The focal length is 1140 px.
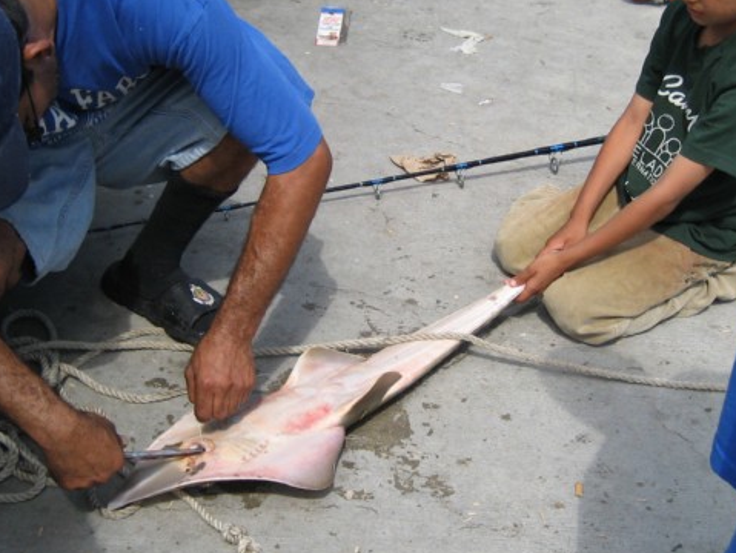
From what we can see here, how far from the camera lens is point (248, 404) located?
2.68 metres

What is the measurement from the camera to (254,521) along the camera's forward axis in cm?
248

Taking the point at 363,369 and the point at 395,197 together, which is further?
the point at 395,197

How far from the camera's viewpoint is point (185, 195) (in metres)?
2.96

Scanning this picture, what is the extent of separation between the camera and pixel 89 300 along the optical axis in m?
3.12

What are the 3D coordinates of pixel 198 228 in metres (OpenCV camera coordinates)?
(-0.46, -0.13, 3.07)

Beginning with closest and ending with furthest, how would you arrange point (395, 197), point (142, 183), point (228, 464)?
point (228, 464)
point (142, 183)
point (395, 197)

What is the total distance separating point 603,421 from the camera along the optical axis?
9.28 ft

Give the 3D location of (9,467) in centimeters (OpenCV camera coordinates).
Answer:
(-78, 42, 253)

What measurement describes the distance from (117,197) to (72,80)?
107 cm

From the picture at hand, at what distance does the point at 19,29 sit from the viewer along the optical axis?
2175 mm

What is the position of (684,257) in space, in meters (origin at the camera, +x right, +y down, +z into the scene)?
(0.87, -0.05, 3.10)

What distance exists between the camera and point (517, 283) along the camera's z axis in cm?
307

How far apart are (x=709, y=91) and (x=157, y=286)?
1509mm

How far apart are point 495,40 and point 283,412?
2490 millimetres

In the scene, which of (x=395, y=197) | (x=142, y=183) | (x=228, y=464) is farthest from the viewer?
(x=395, y=197)

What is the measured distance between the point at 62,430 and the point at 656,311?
1662 mm

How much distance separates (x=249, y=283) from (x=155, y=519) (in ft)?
1.78

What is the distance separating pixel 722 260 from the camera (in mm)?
3136

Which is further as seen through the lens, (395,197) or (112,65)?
(395,197)

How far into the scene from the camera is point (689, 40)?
297cm

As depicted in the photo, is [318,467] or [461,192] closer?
[318,467]

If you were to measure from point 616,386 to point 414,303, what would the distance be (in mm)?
606
